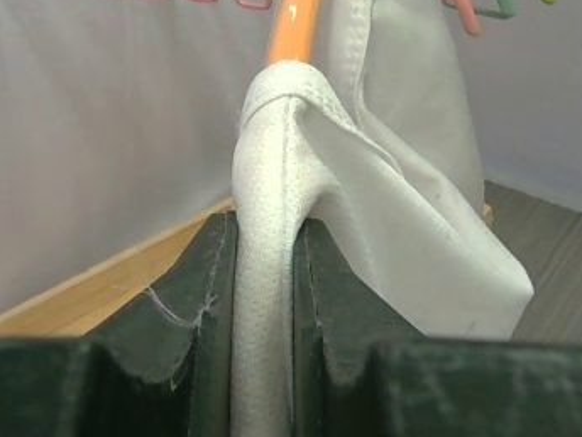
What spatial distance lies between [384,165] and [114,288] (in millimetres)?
669

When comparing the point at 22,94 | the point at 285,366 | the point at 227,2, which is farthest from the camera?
the point at 227,2

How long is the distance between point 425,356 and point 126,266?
0.780 meters

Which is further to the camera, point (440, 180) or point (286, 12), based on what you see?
point (440, 180)

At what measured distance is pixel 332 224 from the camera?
0.150 metres

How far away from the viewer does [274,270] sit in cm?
12.3

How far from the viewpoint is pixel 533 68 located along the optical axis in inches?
32.04

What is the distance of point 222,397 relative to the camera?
0.346 ft

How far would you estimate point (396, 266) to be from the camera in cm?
18.1

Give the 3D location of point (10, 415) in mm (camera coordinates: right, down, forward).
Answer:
(-14, 10, 33)

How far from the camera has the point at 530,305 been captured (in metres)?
0.718

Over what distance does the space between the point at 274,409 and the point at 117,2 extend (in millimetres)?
696

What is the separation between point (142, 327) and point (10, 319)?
0.717 meters

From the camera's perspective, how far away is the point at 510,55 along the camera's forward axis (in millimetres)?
823

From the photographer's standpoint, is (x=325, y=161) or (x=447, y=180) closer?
(x=325, y=161)

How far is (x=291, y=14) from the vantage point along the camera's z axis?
0.171 m

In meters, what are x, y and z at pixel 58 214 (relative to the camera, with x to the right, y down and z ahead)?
(-0.271, -0.005, 0.764)

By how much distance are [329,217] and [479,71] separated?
0.784 metres

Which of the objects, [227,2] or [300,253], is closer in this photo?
[300,253]

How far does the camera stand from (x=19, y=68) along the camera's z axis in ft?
2.179

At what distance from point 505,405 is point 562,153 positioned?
895 mm

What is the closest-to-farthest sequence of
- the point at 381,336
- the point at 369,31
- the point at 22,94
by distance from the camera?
the point at 381,336 < the point at 369,31 < the point at 22,94

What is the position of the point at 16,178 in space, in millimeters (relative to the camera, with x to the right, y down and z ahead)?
(-298, -43, 706)
